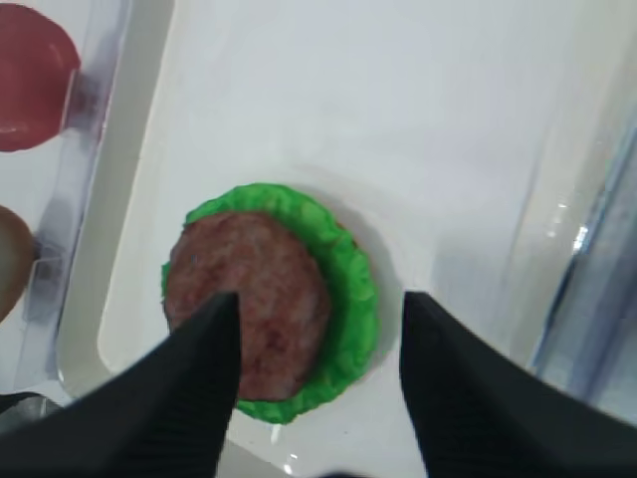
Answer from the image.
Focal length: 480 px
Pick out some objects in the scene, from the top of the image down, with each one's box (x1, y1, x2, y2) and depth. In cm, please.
- white plastic tray: [59, 0, 637, 477]; 22.7 cm
- brown round object: [0, 3, 80, 152]; 27.1 cm
- brown round object: [0, 206, 35, 322]; 31.6 cm
- brown round object: [164, 212, 330, 401]; 21.1 cm

